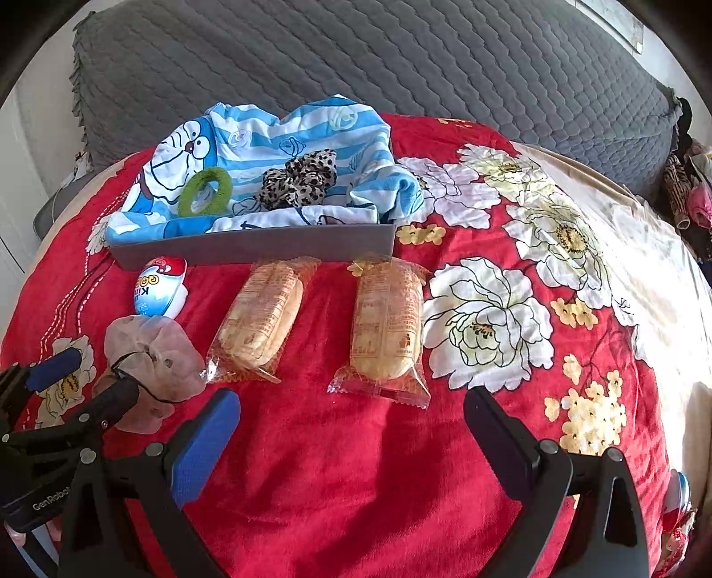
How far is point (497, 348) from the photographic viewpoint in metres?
0.163

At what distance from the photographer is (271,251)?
0.689 ft

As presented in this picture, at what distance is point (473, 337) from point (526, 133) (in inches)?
26.91

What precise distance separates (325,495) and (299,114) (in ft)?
1.308

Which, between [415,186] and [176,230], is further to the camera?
[176,230]

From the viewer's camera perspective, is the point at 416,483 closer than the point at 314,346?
Yes

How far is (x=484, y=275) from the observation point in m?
0.195

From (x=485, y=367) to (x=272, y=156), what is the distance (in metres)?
0.360

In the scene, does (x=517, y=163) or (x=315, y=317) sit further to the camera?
(x=517, y=163)

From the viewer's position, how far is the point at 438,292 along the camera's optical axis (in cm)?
19.0

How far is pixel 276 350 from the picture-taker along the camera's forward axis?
0.524 feet

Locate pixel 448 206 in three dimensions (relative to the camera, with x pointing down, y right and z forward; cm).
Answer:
(-10.4, 9.5, 25.0)

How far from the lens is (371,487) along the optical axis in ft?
0.416

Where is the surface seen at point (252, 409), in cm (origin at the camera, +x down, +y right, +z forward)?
(5.9, -6.1, 14.9)

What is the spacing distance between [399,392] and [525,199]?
0.914ft

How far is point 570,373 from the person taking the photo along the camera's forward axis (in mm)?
147

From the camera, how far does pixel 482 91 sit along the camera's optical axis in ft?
1.416

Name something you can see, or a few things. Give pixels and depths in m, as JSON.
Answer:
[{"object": "red floral bed blanket", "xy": [356, 466], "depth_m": 0.133}]
